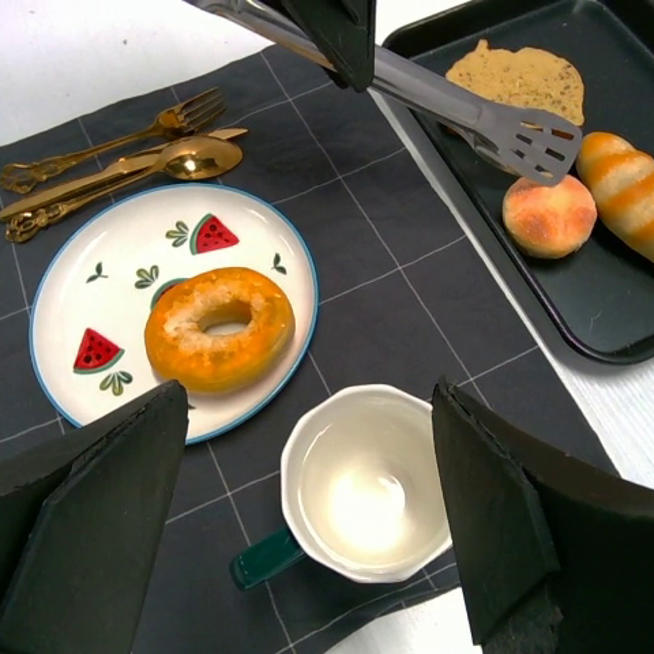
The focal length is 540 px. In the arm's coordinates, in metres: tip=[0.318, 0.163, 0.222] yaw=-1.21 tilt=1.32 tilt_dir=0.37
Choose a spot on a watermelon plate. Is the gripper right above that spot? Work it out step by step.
Watermelon plate: at (100, 293)
Where the gripper would land: (332, 478)
Error right in the picture ~ -0.177 m
Error up in the picture ~ 0.146 m
Picture right, in the arm's axes = (cos(yaw), sin(yaw)) = (cos(-1.21), sin(-1.21)) = (0.353, -0.936)
Picture up, in the arm's axes = (-sin(yaw), cos(yaw)) = (0.936, 0.353)
Move = error right * picture right + error up * picture up = -0.177 * (0.353, -0.936) + 0.146 * (0.936, 0.353) = (0.074, 0.217) m
New position = tip + move = (0.318, 0.163) + (0.074, 0.217) = (0.392, 0.380) m
Distance to move = sqrt(0.074**2 + 0.217**2) = 0.229 m
Lined up (within 0.02 m)? 0.229 >= 0.02, so no
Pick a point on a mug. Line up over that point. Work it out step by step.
Mug: at (365, 497)
Where the gripper would land: (332, 478)
Error right in the picture ~ 0.018 m
Error up in the picture ~ -0.001 m
Picture right, in the arm's axes = (cos(yaw), sin(yaw)) = (cos(-1.21), sin(-1.21)) = (0.353, -0.936)
Picture up, in the arm's axes = (-sin(yaw), cos(yaw)) = (0.936, 0.353)
Move = error right * picture right + error up * picture up = 0.018 * (0.353, -0.936) + (-0.001) * (0.936, 0.353) = (0.005, -0.017) m
New position = tip + move = (0.318, 0.163) + (0.005, -0.017) = (0.323, 0.146) m
Distance to move = sqrt(0.005**2 + (-0.017)**2) = 0.018 m
Lined up before the move (within 0.02 m)? 0.018 < 0.02, so yes
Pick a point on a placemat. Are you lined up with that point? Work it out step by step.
Placemat: at (399, 259)
Where the gripper would land: (332, 478)
Error right in the picture ~ 0.046 m
Error up in the picture ~ 0.170 m
Picture right, in the arm's axes = (cos(yaw), sin(yaw)) = (cos(-1.21), sin(-1.21)) = (0.353, -0.936)
Picture up, in the arm's axes = (-sin(yaw), cos(yaw)) = (0.936, 0.353)
Move = error right * picture right + error up * picture up = 0.046 * (0.353, -0.936) + 0.170 * (0.936, 0.353) = (0.175, 0.017) m
New position = tip + move = (0.318, 0.163) + (0.175, 0.017) = (0.493, 0.180) m
Distance to move = sqrt(0.175**2 + 0.017**2) = 0.176 m
Lined up (within 0.02 m)? 0.176 >= 0.02, so no
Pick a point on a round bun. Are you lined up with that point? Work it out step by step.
Round bun: at (549, 218)
Where the gripper would land: (332, 478)
Error right in the picture ~ 0.147 m
Error up in the picture ~ 0.178 m
Picture right, in the arm's axes = (cos(yaw), sin(yaw)) = (cos(-1.21), sin(-1.21)) = (0.353, -0.936)
Picture up, in the arm's axes = (-sin(yaw), cos(yaw)) = (0.936, 0.353)
Move = error right * picture right + error up * picture up = 0.147 * (0.353, -0.936) + 0.178 * (0.936, 0.353) = (0.218, -0.075) m
New position = tip + move = (0.318, 0.163) + (0.218, -0.075) = (0.536, 0.088) m
Distance to move = sqrt(0.218**2 + (-0.075)**2) = 0.231 m
Lined up (within 0.02 m)? 0.231 >= 0.02, so no
